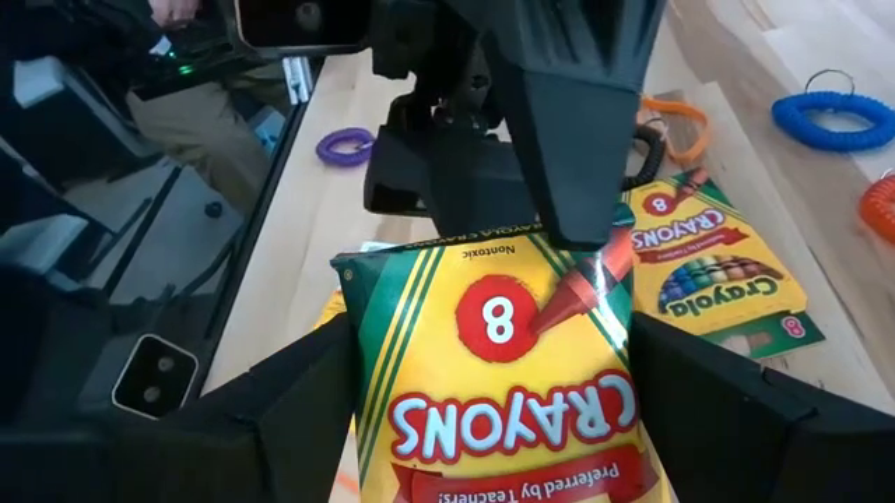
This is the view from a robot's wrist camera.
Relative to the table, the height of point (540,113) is 0.170 m.
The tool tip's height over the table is 0.131 m.
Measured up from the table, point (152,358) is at 0.042 m.
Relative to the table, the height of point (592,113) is 0.165 m.
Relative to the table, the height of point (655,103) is 0.000 m.
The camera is 0.228 m above the table.
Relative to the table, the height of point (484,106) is 0.133 m.
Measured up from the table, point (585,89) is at 0.167 m.
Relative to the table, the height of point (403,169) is 0.130 m.
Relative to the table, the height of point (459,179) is 0.128 m.
